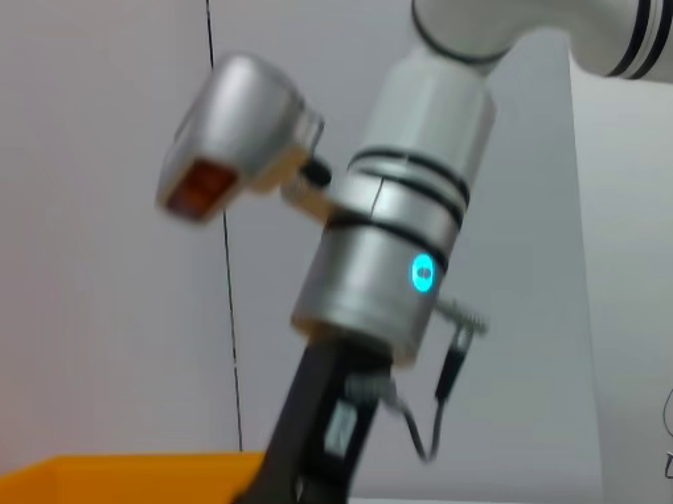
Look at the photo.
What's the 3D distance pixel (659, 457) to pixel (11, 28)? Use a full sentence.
The estimated distance from pixel (11, 28) to pixel (659, 457) is 2.151 metres.
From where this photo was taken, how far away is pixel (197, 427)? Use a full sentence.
The distance from the camera to pixel (197, 427) comes out to 0.864 metres.
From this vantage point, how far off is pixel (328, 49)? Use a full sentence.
The distance between the lens and pixel (328, 49) is 0.914 metres.
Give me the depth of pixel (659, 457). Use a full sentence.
Pixel (659, 457) appears at a camera distance of 2.294 metres.
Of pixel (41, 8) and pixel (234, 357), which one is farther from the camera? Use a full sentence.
Of pixel (234, 357) and pixel (41, 8), the camera is farther from pixel (234, 357).
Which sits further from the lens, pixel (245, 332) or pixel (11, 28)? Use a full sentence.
Looking at pixel (11, 28) and pixel (245, 332), the one further back is pixel (245, 332).
